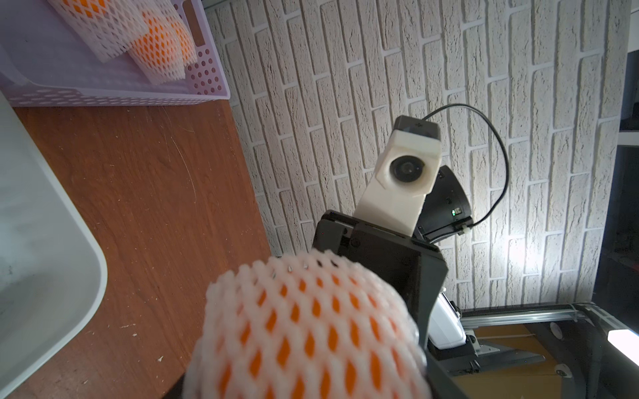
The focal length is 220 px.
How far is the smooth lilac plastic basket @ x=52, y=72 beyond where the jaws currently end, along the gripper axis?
~21.2 cm
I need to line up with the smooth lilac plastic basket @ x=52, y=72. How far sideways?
27.9 cm left
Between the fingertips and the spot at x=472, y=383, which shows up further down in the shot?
the spot at x=472, y=383
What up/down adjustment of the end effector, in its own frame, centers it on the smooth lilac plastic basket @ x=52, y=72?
9.9 cm up
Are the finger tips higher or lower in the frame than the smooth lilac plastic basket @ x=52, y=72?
lower
